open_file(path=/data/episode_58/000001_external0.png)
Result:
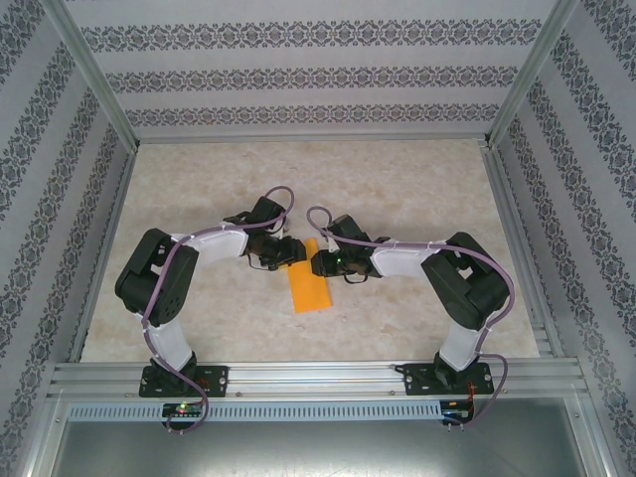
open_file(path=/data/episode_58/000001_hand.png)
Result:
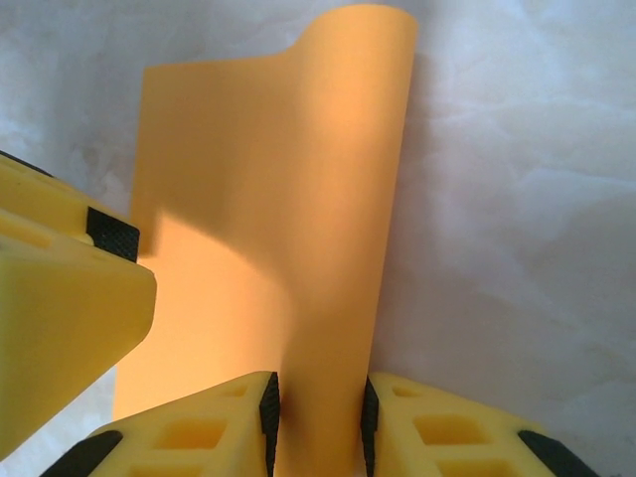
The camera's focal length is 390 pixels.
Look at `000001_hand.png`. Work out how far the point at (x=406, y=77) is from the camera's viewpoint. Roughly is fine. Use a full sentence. The photo places the point at (x=406, y=77) at a depth of 3 inches.
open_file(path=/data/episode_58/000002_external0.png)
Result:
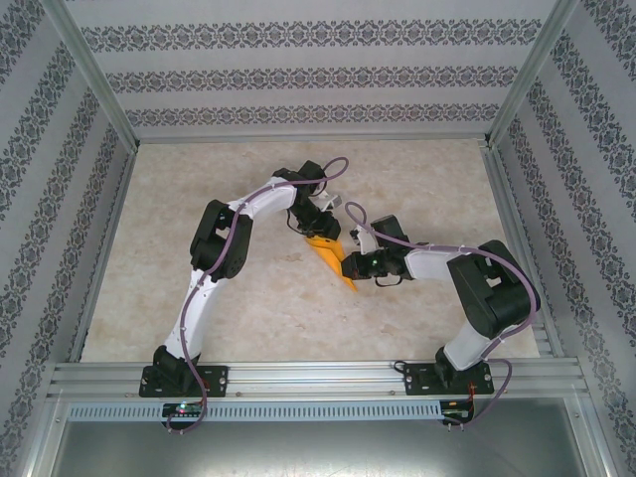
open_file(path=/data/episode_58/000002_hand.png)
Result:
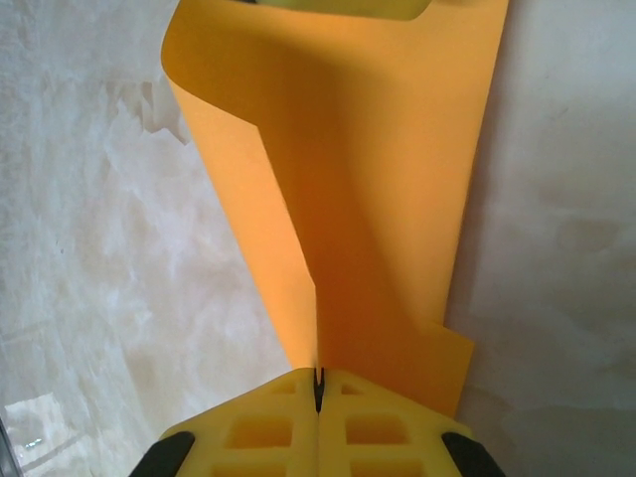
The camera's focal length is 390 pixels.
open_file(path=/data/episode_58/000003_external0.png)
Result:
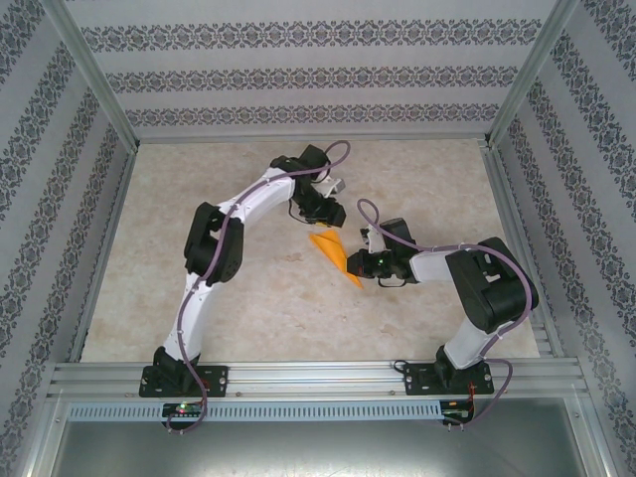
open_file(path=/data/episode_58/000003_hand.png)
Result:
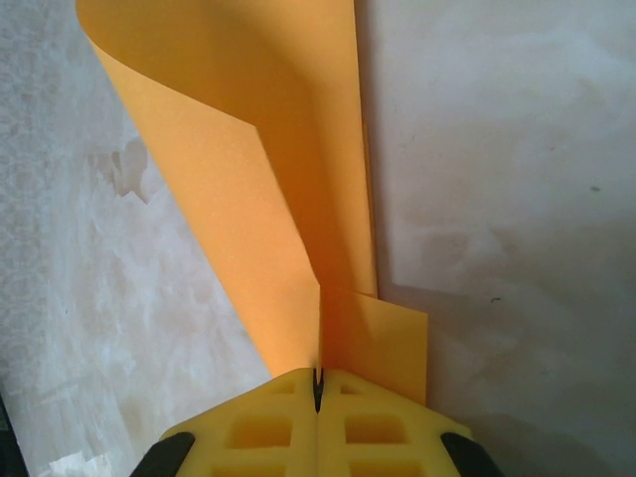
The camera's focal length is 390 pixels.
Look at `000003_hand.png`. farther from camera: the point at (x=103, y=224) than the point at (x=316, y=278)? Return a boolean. true
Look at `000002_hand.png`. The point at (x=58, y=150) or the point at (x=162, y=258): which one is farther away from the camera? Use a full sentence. Checking the point at (x=58, y=150) against the point at (x=162, y=258), the farther from the camera turns out to be the point at (x=58, y=150).
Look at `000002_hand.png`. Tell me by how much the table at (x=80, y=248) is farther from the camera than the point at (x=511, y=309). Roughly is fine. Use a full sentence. Seen from the camera, the table at (x=80, y=248) lies further off than the point at (x=511, y=309) by about 5 inches.
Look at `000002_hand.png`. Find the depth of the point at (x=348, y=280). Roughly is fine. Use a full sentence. The distance from the camera to the point at (x=348, y=280) comes out to 3 inches.
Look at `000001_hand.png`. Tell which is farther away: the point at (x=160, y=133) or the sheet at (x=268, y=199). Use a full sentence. Measured from the camera, the farther of the point at (x=160, y=133) and the sheet at (x=268, y=199) is the point at (x=160, y=133).
